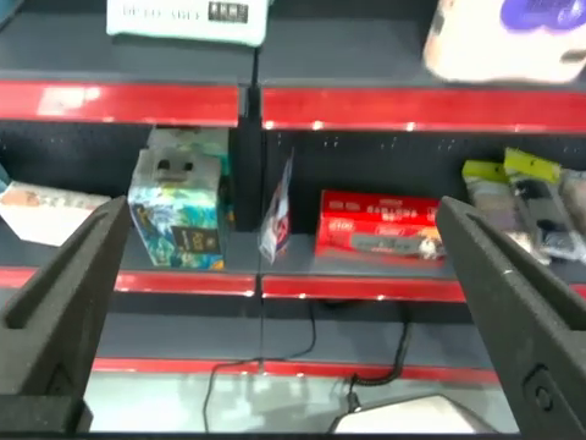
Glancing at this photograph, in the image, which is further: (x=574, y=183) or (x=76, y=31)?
(x=574, y=183)

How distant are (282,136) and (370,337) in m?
0.596

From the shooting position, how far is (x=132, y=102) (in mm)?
406

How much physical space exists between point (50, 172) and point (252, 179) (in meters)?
0.461

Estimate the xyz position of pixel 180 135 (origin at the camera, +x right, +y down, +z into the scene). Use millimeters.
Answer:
(-187, -140, 650)

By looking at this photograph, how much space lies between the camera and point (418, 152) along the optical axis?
85.4 cm

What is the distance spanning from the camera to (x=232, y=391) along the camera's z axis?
104.9cm

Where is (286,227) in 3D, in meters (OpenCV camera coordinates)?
(-0.013, 0.014, 0.687)

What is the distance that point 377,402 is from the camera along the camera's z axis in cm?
105.8

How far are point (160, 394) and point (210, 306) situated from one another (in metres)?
0.271

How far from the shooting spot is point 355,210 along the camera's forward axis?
0.690 meters

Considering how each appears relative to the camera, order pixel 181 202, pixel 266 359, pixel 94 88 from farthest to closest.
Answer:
1. pixel 266 359
2. pixel 181 202
3. pixel 94 88

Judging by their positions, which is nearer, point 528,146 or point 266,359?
point 528,146

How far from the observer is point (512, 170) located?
845 millimetres

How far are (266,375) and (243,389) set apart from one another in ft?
0.233

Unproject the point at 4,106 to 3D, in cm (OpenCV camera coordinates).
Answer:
(-30.8, -12.1, 39.9)

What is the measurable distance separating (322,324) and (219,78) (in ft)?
2.624

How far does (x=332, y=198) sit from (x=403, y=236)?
0.138 m

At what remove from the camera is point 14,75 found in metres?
0.387

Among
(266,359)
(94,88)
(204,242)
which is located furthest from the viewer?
(266,359)

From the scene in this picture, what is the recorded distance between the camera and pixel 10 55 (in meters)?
0.406

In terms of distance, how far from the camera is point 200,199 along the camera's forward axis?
22.84 inches
